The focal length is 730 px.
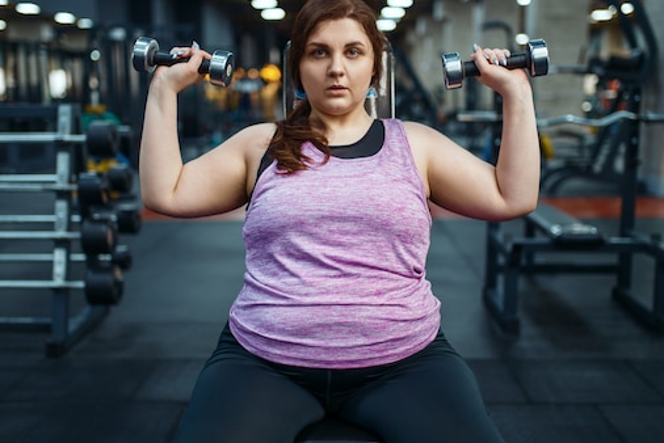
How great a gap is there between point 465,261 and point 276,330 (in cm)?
295

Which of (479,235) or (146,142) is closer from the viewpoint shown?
(146,142)

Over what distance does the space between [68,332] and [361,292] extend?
1828 mm

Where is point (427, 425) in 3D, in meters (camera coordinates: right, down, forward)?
(0.13, 0.29, 1.03)

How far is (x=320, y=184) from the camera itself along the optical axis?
3.84 feet

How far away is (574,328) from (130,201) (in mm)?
3905

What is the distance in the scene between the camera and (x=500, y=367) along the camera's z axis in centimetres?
244

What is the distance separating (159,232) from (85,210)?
2.06m

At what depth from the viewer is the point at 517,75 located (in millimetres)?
1254

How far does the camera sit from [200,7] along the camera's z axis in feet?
45.3

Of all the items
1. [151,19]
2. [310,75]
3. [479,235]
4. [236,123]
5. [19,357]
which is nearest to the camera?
[310,75]

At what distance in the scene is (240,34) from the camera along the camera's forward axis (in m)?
21.6

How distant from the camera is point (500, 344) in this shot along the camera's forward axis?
2673 mm

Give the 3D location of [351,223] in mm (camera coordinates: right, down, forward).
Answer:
(30, 3, 1148)

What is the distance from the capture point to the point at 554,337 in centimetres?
276

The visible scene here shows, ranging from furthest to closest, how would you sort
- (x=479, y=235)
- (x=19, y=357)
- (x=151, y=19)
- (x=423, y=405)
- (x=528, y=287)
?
(x=151, y=19) → (x=479, y=235) → (x=528, y=287) → (x=19, y=357) → (x=423, y=405)

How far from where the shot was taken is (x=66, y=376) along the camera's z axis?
2.37 meters

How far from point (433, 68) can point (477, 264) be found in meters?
14.6

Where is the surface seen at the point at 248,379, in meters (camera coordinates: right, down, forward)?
(-0.13, 0.24, 1.11)

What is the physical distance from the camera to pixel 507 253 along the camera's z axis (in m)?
2.78

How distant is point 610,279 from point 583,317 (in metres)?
0.72

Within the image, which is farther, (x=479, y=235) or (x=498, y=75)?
(x=479, y=235)

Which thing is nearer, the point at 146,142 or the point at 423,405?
the point at 423,405
